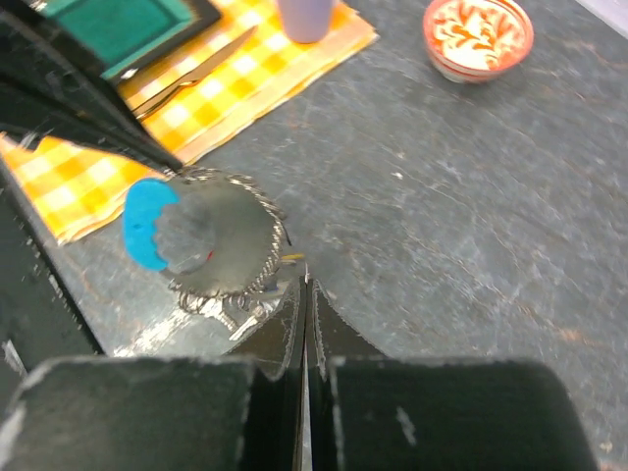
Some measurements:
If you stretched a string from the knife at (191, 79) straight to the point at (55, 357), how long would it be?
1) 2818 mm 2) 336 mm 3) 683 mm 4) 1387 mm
2
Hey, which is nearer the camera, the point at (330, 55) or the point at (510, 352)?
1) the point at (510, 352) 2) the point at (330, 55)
1
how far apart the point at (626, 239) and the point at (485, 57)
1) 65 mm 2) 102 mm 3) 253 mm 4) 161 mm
3
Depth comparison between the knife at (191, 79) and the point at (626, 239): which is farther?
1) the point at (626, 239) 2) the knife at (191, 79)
2
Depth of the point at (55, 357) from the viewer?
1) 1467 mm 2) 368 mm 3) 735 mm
2
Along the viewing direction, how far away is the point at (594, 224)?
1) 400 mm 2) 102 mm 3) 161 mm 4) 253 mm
1
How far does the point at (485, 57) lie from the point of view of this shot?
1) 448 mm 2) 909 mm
1
